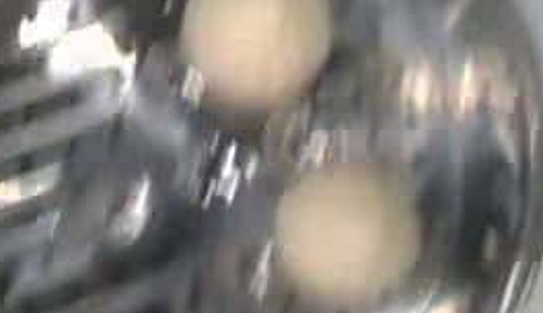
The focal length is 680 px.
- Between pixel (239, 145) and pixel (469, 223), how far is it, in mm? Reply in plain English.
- They're about 121 millimeters apart.
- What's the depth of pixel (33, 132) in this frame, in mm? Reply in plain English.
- About 343 millimeters.
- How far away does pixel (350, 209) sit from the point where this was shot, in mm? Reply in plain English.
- Pixel (350, 209) sits about 347 millimeters away.
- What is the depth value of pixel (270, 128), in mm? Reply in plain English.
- Somewhere near 361 millimeters.
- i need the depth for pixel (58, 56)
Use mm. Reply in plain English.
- It's about 353 millimeters away.
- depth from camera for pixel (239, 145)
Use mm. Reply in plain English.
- I'd say 358 millimeters.
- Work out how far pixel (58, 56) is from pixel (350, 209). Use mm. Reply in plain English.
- roughly 169 millimeters
